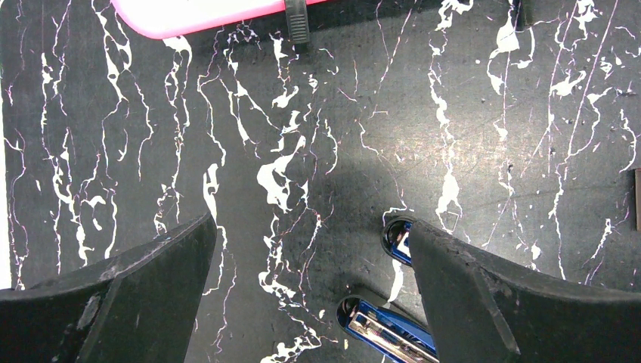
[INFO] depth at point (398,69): 23 cm
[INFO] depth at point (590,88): 21 cm
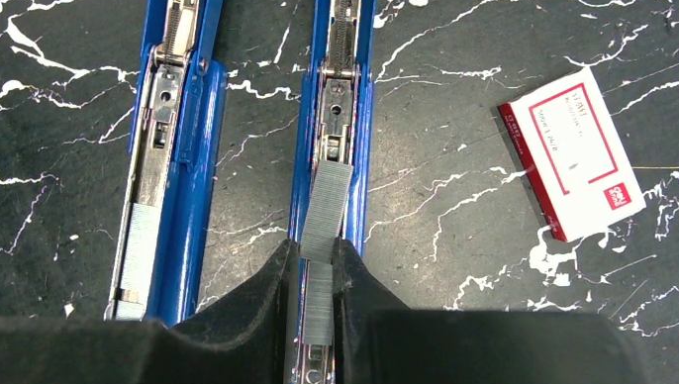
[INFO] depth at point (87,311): 20 cm
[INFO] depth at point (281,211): 20 cm
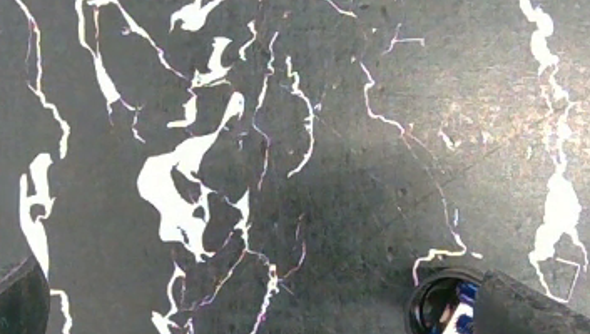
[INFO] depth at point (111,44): 25 cm
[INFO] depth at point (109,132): 25 cm
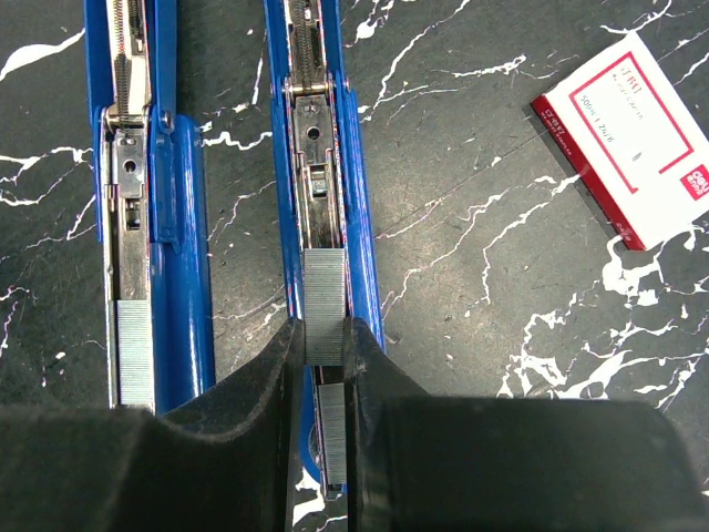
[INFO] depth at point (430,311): 19 cm
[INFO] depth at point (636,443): 3 cm
